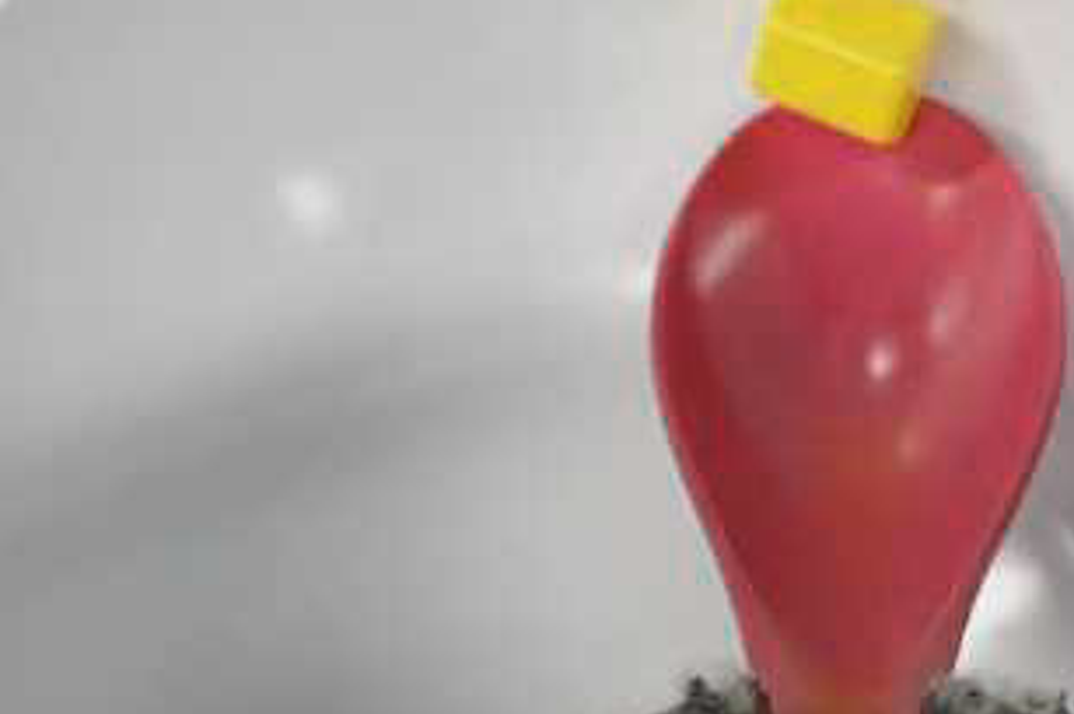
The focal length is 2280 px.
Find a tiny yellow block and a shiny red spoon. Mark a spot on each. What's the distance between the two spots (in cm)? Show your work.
Tiny yellow block: at (841, 54), depth ~ 20.0 cm
Shiny red spoon: at (858, 309), depth ~ 19.2 cm
Difference in the image plane ~ 2.4 cm
Depth difference = 20.0 - 19.2 = 0.8 cm
Distance = sqrt(difference in the image plane**2 + depth difference**2) = sqrt(2.4**2 + 0.8**2) = 2.5 cm
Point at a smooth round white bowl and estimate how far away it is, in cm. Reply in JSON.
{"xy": [229, 502], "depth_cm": 23.1}
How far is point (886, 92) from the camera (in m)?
0.199
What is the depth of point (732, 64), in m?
0.222
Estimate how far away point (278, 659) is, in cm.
23.3
